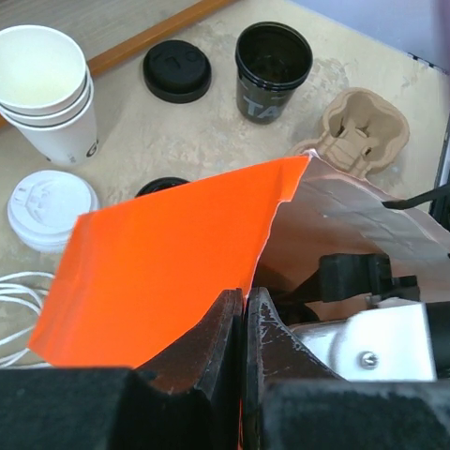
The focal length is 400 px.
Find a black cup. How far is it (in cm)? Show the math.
Pixel: (274, 56)
Endpoints: (238, 72), (308, 72)
Size in pixels = 308 − 238 = 70 px
Real size ≈ 8.1 cm
Depth = focal length × real size / size in pixels = 400 × 8.1 / 70 = 46.3 cm
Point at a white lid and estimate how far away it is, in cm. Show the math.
Pixel: (52, 196)
Endpoints: (21, 238), (75, 176)
Size in pixels = √((75 − 21)² + (238 − 176)²) = 82 px
Real size ≈ 8.6 cm
Depth = focal length × real size / size in pixels = 400 × 8.6 / 82 = 42.0 cm
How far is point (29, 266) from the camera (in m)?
0.429
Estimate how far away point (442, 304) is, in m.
0.195
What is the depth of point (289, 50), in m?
0.483
